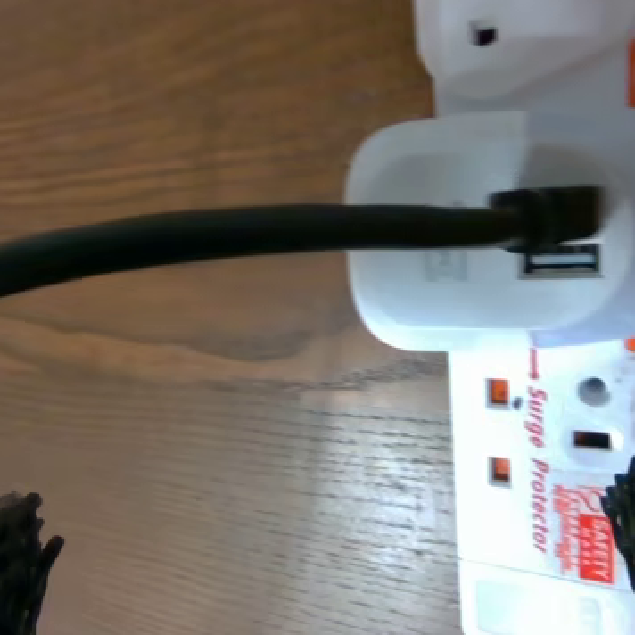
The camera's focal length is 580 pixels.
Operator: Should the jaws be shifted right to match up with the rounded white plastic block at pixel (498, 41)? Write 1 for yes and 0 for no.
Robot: 1
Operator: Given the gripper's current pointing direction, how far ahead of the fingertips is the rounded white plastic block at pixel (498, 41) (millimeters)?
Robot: Estimated 74 mm.
